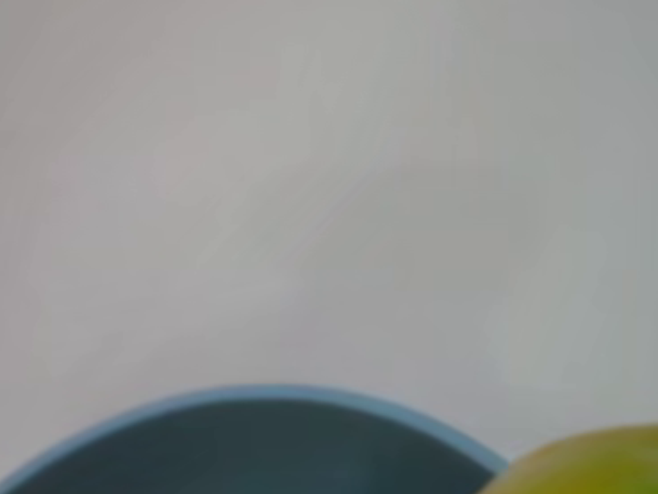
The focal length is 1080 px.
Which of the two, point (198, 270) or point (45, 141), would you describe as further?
point (45, 141)

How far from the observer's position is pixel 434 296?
36.4 centimetres

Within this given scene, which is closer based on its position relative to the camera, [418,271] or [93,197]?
[418,271]

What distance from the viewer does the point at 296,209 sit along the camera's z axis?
405 millimetres

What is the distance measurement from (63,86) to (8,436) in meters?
0.178

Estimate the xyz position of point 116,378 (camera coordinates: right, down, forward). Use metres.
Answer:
(-0.071, 0.044, 0.371)

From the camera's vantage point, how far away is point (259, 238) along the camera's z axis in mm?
399

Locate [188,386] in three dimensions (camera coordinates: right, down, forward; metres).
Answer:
(-0.046, 0.046, 0.362)

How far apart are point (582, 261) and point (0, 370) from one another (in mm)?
203

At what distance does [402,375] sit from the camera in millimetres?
346

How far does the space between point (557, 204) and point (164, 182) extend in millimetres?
154

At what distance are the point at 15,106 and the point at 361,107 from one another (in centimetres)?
15.6

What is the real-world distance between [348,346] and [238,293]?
0.161 ft

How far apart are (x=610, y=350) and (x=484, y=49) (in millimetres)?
159

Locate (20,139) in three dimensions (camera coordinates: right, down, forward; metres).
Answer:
(-0.128, -0.045, 0.465)

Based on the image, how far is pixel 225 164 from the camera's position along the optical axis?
429 millimetres

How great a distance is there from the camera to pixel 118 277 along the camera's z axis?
401 millimetres

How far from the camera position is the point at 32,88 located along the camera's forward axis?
487 millimetres

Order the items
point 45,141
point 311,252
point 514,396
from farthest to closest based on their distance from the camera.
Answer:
1. point 45,141
2. point 311,252
3. point 514,396

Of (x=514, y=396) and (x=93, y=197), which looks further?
(x=93, y=197)

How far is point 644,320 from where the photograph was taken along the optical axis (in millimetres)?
340

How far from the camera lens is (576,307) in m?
0.349

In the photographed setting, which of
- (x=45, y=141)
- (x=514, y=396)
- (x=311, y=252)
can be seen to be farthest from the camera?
(x=45, y=141)
